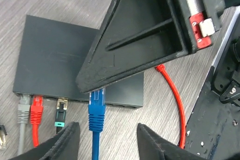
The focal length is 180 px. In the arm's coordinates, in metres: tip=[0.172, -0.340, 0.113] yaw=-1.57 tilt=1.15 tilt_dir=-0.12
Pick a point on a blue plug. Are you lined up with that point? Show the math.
Blue plug: at (97, 104)
Where the gripper would land, going straight down: (90, 137)
Gap right in the image: about -0.010 m (measured in the arm's xy plane; from this camera angle, the point appears right of the landing spot)
Gap up in the image: about 0.017 m
Image right, in the arm's axes = (cos(yaw), sin(yaw)) = (cos(-1.57), sin(-1.57)) = (0.001, -1.000)
Image up, in the arm's axes = (-sin(yaw), cos(yaw)) = (1.000, 0.001)
Move = gap right * image right + gap up * image up = -0.010 * (0.001, -1.000) + 0.017 * (1.000, 0.001) = (0.017, 0.010) m
Target = tip + move = (0.172, -0.340) + (0.017, 0.010) = (0.189, -0.330) m
Length of the move = sqrt(0.017^2 + 0.010^2) = 0.01972 m
Lined up (within 0.02 m)? 0.01972 < 0.02, so yes
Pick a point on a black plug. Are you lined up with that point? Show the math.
Black plug: at (60, 115)
Where the gripper would land, going straight down: (90, 137)
Gap right in the image: about -0.038 m
Gap up in the image: about 0.023 m
Image right, in the arm's axes = (cos(yaw), sin(yaw)) = (cos(-1.57), sin(-1.57)) = (0.001, -1.000)
Image up, in the arm's axes = (-sin(yaw), cos(yaw)) = (1.000, 0.001)
Move = gap right * image right + gap up * image up = -0.038 * (0.001, -1.000) + 0.023 * (1.000, 0.001) = (0.023, 0.038) m
Target = tip + move = (0.172, -0.340) + (0.023, 0.038) = (0.195, -0.302) m
Length of the move = sqrt(0.023^2 + 0.038^2) = 0.044 m
Lined up (within 0.02 m)? 0.044 >= 0.02, so no
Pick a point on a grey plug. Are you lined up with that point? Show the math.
Grey plug: at (23, 111)
Where the gripper would land, going straight down: (90, 137)
Gap right in the image: about -0.080 m
Gap up in the image: about 0.026 m
Image right, in the arm's axes = (cos(yaw), sin(yaw)) = (cos(-1.57), sin(-1.57)) = (0.001, -1.000)
Image up, in the arm's axes = (-sin(yaw), cos(yaw)) = (1.000, 0.001)
Move = gap right * image right + gap up * image up = -0.080 * (0.001, -1.000) + 0.026 * (1.000, 0.001) = (0.026, 0.080) m
Target = tip + move = (0.172, -0.340) + (0.026, 0.080) = (0.198, -0.260) m
Length of the move = sqrt(0.026^2 + 0.080^2) = 0.084 m
Lined up (within 0.02 m)? 0.084 >= 0.02, so no
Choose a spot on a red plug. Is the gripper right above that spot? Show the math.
Red plug: at (36, 109)
Where the gripper would land, going straight down: (90, 137)
Gap right in the image: about -0.066 m
Gap up in the image: about 0.029 m
Image right, in the arm's axes = (cos(yaw), sin(yaw)) = (cos(-1.57), sin(-1.57)) = (0.001, -1.000)
Image up, in the arm's axes = (-sin(yaw), cos(yaw)) = (1.000, 0.001)
Move = gap right * image right + gap up * image up = -0.066 * (0.001, -1.000) + 0.029 * (1.000, 0.001) = (0.029, 0.066) m
Target = tip + move = (0.172, -0.340) + (0.029, 0.066) = (0.201, -0.274) m
Length of the move = sqrt(0.029^2 + 0.066^2) = 0.072 m
Lined up (within 0.02 m)? 0.072 >= 0.02, so no
